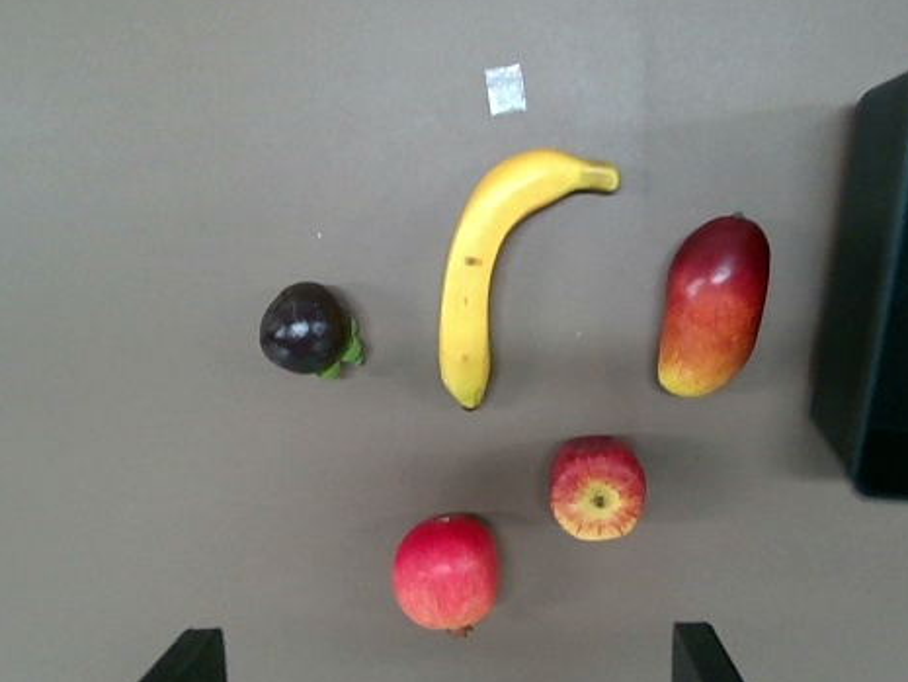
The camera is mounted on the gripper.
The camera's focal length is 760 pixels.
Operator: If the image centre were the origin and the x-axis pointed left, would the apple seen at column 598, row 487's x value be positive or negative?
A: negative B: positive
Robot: A: negative
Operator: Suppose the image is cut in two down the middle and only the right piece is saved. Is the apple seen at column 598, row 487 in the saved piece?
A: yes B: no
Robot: A: yes
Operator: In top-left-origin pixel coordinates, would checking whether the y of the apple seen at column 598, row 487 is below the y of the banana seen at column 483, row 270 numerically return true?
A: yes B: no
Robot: B: no
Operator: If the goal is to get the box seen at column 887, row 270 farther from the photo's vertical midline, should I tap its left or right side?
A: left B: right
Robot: A: left
